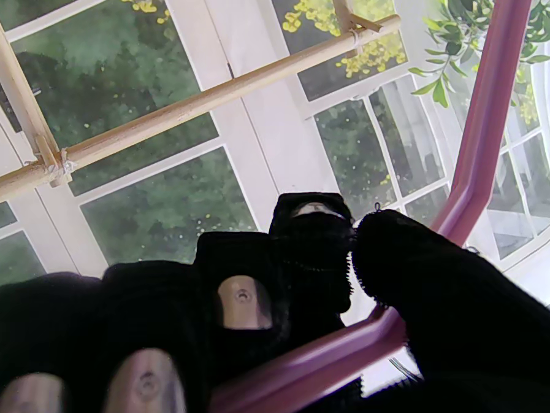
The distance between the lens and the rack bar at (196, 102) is 25.1 centimetres.
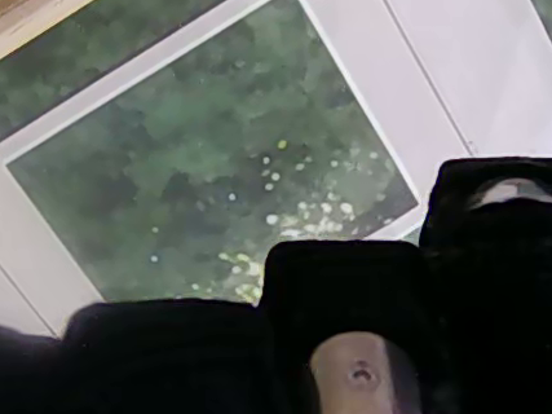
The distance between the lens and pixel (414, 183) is 51.0 centimetres.
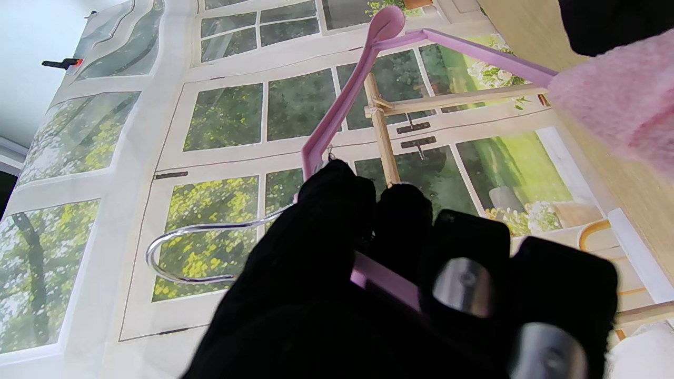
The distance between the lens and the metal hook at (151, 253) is 50.3 centimetres.
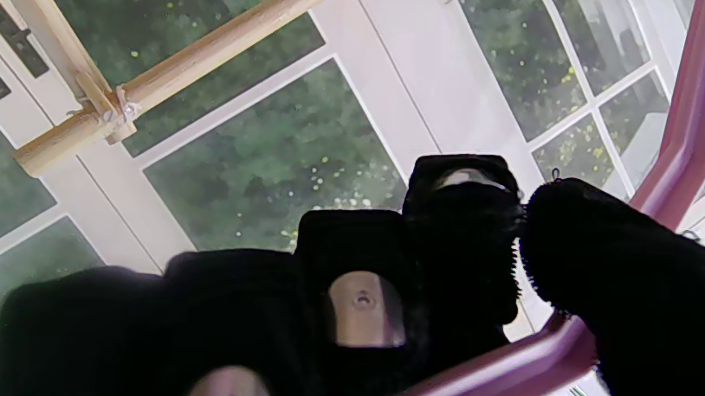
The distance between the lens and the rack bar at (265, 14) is 24.0 centimetres.
